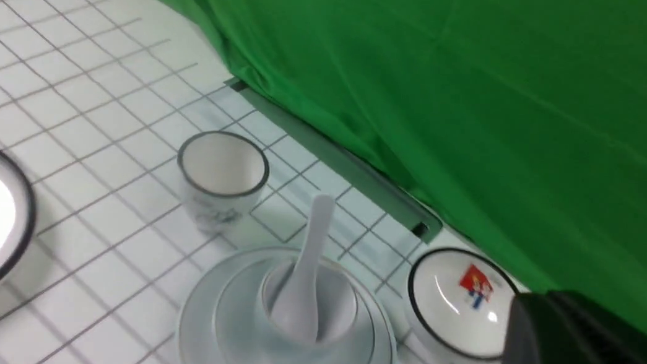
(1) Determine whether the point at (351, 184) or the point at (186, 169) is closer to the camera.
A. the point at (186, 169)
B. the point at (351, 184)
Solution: A.
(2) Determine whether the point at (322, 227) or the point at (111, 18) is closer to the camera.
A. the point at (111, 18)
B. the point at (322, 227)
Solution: B.
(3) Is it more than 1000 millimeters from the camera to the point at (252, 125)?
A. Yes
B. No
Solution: B.
